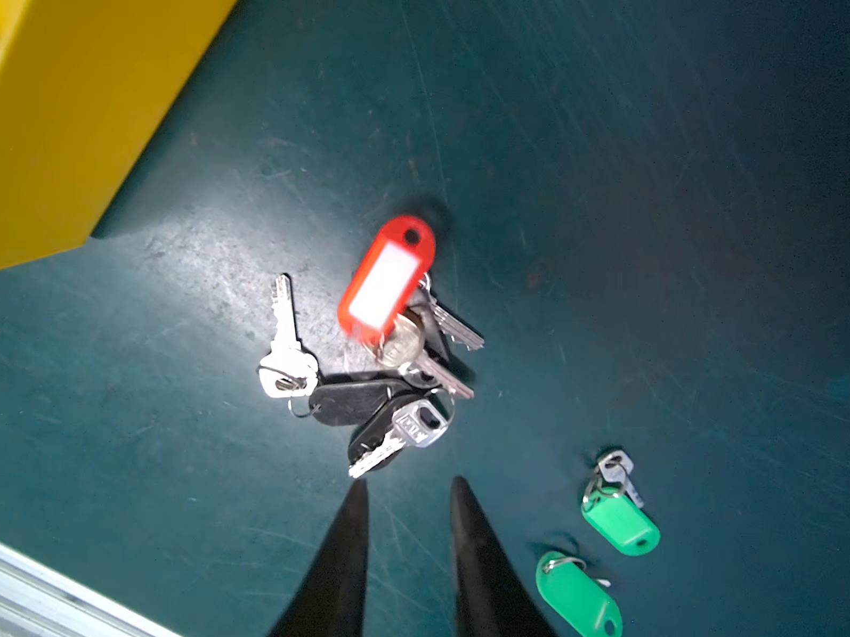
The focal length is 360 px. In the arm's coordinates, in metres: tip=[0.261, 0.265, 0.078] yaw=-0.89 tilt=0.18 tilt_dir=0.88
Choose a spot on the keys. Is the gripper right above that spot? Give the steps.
Keys: at (383, 354)
Where the gripper would land: (406, 383)
Gap right in the image ~ -0.009 m
Gap up in the image ~ 0.015 m
Image right, in the arm's axes = (cos(yaw), sin(yaw)) = (cos(-0.89), sin(-0.89)) = (0.629, -0.777)
Image up, in the arm's axes = (-sin(yaw), cos(yaw)) = (0.777, 0.629)
Move = gap right * image right + gap up * image up = -0.009 * (0.629, -0.777) + 0.015 * (0.777, 0.629) = (0.006, 0.016) m
Target = tip + move = (0.261, 0.265) + (0.006, 0.016) = (0.267, 0.281) m
Distance to move = sqrt(0.006**2 + 0.016**2) = 0.017 m
Lined up (within 0.02 m)? 0.017 < 0.02, so yes
